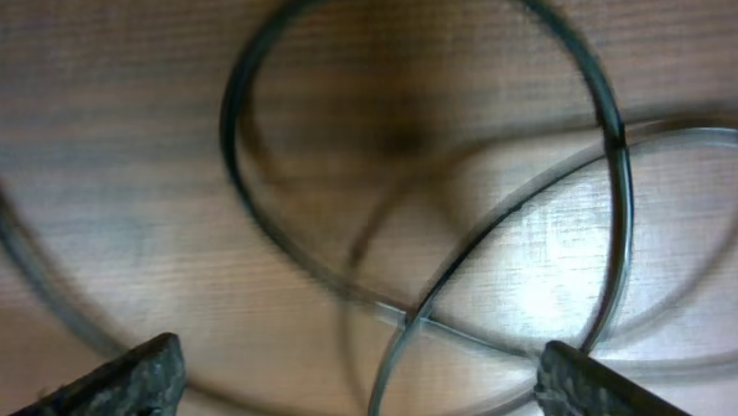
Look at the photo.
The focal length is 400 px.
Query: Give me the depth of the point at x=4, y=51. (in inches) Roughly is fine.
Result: 4 in, roughly.
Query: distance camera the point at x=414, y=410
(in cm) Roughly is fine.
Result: It's roughly 14 cm from the lens.
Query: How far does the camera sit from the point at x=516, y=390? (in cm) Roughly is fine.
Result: Maybe 14 cm.
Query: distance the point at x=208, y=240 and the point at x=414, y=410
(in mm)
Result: About 92 mm apart.
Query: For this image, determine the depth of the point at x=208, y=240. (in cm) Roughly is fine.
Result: It's 11 cm away.
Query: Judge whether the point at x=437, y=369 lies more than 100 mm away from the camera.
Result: Yes.
